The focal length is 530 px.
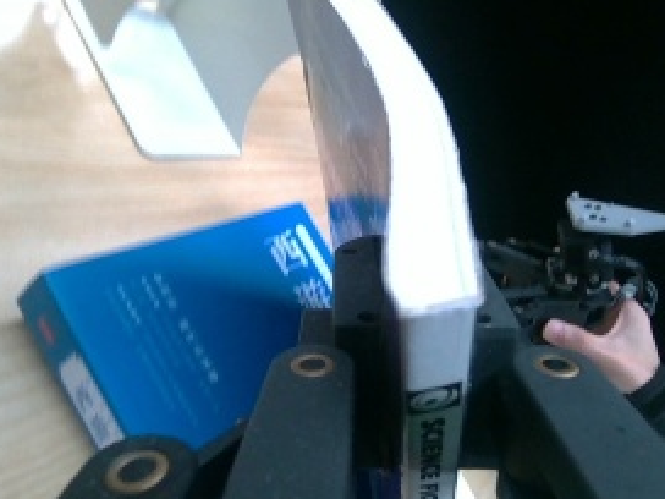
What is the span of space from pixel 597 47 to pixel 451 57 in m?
0.34

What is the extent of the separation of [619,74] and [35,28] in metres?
1.13

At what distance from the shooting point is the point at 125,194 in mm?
314

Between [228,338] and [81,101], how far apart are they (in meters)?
0.18

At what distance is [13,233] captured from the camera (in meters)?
0.26

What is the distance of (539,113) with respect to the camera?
47.93 inches

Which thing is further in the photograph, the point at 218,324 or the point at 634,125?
the point at 634,125

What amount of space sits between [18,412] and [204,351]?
0.08 meters

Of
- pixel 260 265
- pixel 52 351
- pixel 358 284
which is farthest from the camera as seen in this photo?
pixel 260 265

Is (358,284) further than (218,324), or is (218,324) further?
(218,324)

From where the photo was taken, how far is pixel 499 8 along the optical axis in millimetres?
1239

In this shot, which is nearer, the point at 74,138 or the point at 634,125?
the point at 74,138

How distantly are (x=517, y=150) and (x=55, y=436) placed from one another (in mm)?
1218

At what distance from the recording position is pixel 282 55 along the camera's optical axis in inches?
14.43

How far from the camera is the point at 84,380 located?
0.21 metres

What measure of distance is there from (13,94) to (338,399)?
1.000 ft

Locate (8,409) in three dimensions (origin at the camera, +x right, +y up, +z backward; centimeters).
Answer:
(-13.3, -6.6, -21.9)

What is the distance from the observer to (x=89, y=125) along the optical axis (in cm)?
31.9

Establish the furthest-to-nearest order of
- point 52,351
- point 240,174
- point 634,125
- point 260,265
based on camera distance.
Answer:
1. point 634,125
2. point 240,174
3. point 260,265
4. point 52,351

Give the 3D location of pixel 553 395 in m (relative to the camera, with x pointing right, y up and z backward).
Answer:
(0.028, -0.018, -0.065)

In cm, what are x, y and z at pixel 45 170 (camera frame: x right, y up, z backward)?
(-15.2, 4.2, -28.4)

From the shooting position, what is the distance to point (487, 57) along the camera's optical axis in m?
1.27

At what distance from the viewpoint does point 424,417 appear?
0.07 meters
